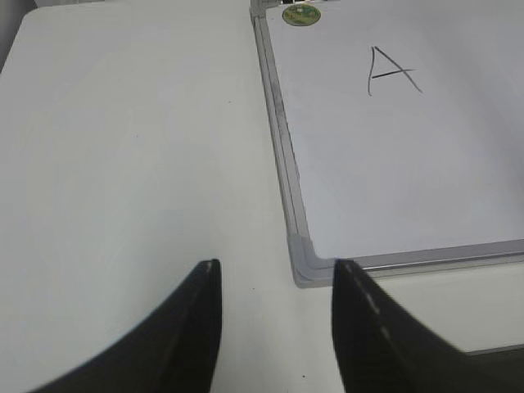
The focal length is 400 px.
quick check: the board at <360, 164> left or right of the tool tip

right

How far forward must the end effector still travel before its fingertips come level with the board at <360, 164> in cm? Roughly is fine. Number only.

31

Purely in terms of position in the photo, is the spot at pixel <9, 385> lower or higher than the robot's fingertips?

lower

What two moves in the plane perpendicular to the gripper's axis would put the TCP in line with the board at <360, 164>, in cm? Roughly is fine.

right: 10, then down: 6

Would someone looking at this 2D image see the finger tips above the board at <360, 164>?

no

